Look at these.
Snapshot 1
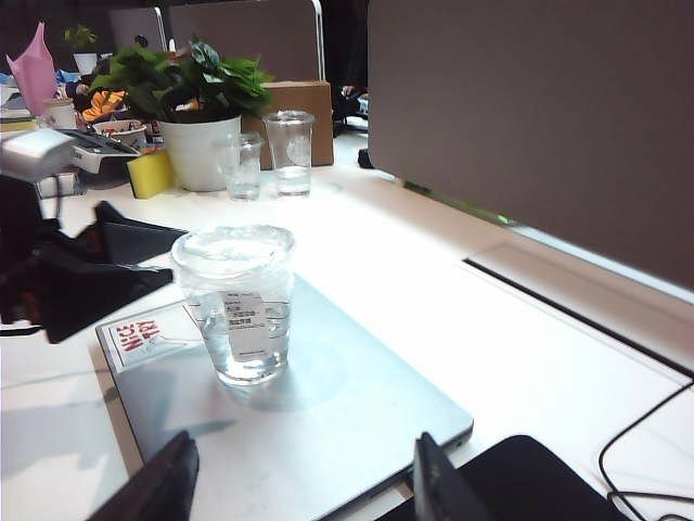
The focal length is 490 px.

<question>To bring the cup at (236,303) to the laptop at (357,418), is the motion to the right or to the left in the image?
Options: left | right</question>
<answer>right</answer>
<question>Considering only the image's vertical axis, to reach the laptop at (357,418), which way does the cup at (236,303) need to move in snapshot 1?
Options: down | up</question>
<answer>down</answer>
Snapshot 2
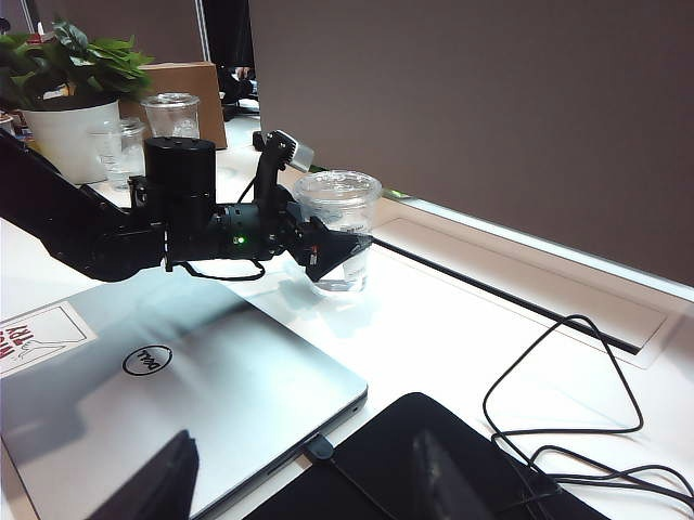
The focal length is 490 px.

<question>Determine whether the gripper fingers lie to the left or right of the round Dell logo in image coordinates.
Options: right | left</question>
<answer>right</answer>
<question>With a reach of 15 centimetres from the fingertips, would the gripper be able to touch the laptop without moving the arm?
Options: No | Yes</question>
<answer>No</answer>
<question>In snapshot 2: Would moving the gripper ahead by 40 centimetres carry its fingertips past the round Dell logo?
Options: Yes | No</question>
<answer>Yes</answer>
